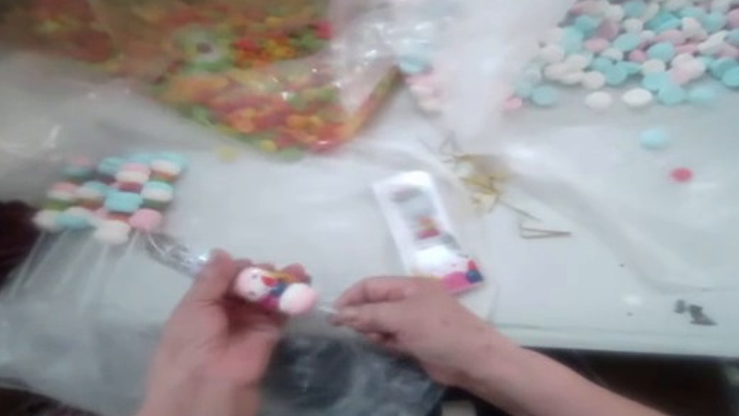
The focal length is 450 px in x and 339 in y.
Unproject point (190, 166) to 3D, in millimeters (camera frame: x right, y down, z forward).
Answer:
(-187, -59, 490)

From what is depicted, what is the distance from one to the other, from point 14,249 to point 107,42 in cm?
32.2

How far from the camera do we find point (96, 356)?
0.36 metres

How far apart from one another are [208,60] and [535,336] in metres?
0.53

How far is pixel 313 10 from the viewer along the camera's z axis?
0.53 metres

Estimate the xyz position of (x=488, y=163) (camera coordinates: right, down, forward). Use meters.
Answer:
(0.120, -0.059, 0.441)

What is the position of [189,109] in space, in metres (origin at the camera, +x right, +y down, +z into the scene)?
(-0.191, -0.140, 0.493)

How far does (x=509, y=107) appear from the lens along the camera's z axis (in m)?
0.46

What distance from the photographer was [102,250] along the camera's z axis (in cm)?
44.7

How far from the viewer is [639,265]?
1.263 feet

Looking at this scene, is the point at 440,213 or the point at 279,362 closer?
the point at 279,362

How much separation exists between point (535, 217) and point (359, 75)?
0.25m

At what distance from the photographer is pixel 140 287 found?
43.9 cm

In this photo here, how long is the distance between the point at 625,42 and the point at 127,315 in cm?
62.4

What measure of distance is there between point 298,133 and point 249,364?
28.5 cm

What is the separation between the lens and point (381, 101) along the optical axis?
1.584 ft

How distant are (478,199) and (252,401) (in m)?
0.28

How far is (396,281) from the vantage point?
12.64 inches

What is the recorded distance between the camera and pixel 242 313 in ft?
1.12
